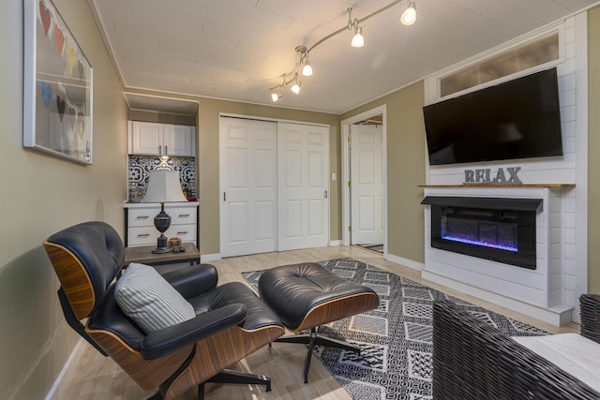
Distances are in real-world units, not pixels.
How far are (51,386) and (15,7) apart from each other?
1712 mm

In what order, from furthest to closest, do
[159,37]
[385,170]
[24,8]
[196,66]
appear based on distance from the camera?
[385,170], [196,66], [159,37], [24,8]

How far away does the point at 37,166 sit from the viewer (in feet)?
4.04

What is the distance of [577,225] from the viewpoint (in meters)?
2.27

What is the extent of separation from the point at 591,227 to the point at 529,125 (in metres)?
0.95

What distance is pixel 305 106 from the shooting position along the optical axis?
468 centimetres

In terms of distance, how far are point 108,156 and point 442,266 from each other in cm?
369

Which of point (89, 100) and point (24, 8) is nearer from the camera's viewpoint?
point (24, 8)

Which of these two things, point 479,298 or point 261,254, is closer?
point 479,298

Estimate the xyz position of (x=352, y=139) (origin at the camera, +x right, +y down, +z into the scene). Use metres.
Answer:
(0.98, -1.12, 5.12)

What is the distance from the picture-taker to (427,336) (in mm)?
2020

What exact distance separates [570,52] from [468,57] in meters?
0.86

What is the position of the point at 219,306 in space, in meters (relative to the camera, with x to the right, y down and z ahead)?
(-0.47, 0.63, 1.64)

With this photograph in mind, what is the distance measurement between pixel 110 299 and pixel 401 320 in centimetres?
205

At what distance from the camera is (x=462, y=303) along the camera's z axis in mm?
2615

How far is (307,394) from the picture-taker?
58.2 inches

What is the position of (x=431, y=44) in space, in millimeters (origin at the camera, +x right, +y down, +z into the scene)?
(1269, -1499, 2676)

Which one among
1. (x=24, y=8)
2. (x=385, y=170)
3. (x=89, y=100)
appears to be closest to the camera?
(x=24, y=8)

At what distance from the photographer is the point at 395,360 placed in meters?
1.76

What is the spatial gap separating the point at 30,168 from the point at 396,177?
149 inches

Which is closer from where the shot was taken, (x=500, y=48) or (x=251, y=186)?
(x=500, y=48)

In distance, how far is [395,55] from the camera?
9.49 feet

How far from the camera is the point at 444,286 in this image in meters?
3.05
